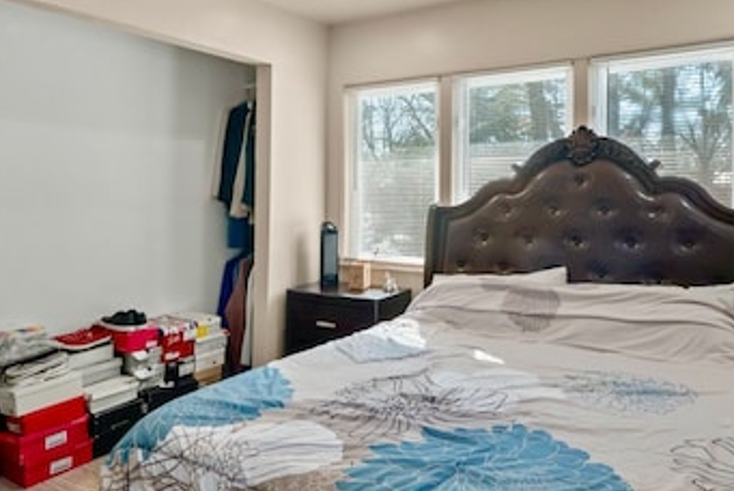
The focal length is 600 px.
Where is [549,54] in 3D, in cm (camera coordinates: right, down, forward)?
(97, -103, 324)

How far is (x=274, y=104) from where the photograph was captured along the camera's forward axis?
363 cm

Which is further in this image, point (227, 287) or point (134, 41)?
point (227, 287)

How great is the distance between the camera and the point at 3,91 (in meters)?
2.99

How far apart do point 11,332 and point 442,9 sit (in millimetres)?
2987

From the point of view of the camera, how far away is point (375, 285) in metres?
3.84

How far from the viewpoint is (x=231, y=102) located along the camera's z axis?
4.33 metres

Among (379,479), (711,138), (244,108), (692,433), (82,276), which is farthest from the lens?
(244,108)

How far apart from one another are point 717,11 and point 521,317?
1707 millimetres

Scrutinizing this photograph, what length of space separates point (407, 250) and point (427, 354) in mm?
1651

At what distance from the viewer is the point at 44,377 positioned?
281 centimetres

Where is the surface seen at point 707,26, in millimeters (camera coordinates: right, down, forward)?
(1579, -1028, 2851)

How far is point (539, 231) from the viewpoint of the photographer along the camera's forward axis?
9.82 feet

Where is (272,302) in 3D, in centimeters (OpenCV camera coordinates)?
(-59, 34, 372)

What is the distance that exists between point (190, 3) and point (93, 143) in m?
1.05

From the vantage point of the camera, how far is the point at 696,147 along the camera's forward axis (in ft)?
9.71

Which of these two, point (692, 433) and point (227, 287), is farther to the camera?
point (227, 287)

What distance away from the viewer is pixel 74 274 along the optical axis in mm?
3413

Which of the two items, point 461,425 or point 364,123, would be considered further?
point 364,123

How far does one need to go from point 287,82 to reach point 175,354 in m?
1.77

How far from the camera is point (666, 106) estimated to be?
9.93ft

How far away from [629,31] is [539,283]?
1.37 metres

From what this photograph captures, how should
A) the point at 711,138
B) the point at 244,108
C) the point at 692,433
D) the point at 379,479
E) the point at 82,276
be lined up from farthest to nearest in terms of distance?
1. the point at 244,108
2. the point at 82,276
3. the point at 711,138
4. the point at 692,433
5. the point at 379,479
